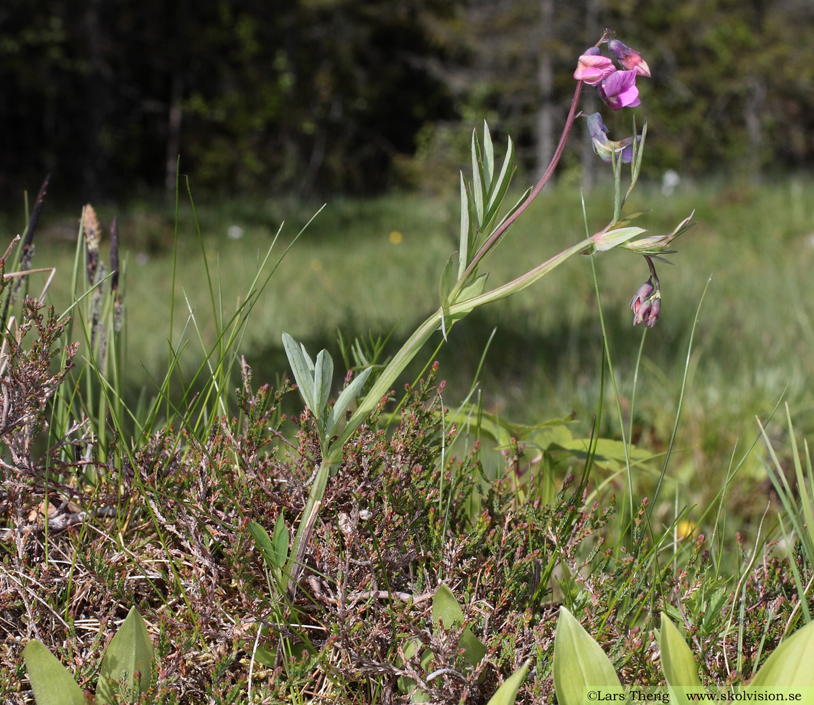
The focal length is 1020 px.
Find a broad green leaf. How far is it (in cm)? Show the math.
Location: (501, 182)
Endpoints: (488, 221), (513, 143)
Span in the image = sqrt((513 - 488)^2 + (221 - 143)^2) = 82 px
Physical span: about 2.2 cm
Distance = focal length * physical span / span in the image = 1020 * 2.2 / 82 = 27.4 cm
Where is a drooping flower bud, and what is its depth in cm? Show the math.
Location: (646, 304)
Endpoints: (644, 325), (651, 277)
Span in the image = sqrt((651 - 644)^2 + (325 - 277)^2) = 49 px
Physical span: about 1.3 cm
Distance = focal length * physical span / span in the image = 1020 * 1.3 / 49 = 27.1 cm
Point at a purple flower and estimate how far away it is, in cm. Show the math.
Location: (607, 143)
Endpoints: (586, 118), (630, 160)
Span in the image = sqrt((630 - 586)^2 + (160 - 118)^2) = 61 px
Physical span: about 1.7 cm
Distance = focal length * physical span / span in the image = 1020 * 1.7 / 61 = 28.4 cm
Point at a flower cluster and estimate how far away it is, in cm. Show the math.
Location: (611, 77)
Endpoints: (582, 54), (640, 101)
Span in the image = sqrt((640 - 582)^2 + (101 - 54)^2) = 75 px
Physical span: about 2.0 cm
Distance = focal length * physical span / span in the image = 1020 * 2.0 / 75 = 27.2 cm
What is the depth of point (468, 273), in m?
0.276
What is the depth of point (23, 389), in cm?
29.6
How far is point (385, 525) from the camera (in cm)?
29.5
